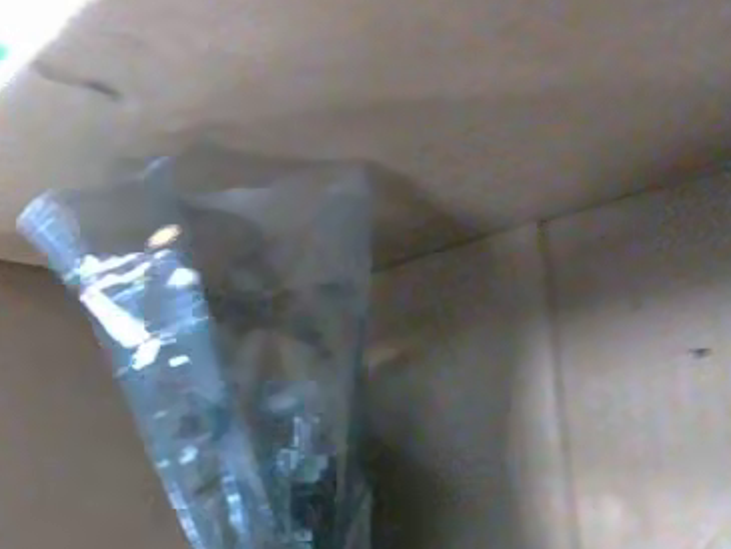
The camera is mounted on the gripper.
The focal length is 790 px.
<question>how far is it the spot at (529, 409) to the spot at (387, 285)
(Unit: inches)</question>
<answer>The distance is about 2.7 inches.</answer>
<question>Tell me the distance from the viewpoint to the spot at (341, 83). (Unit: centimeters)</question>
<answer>15.8 centimeters.</answer>
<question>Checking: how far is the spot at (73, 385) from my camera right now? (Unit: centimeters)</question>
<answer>24.3 centimeters from the camera.</answer>
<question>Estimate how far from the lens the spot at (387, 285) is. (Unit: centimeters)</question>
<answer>Its depth is about 28.0 centimeters.</answer>
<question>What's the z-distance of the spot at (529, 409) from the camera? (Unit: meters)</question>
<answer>It's roughly 0.240 meters from the lens.</answer>
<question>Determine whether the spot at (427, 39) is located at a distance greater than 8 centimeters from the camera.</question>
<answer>Yes</answer>
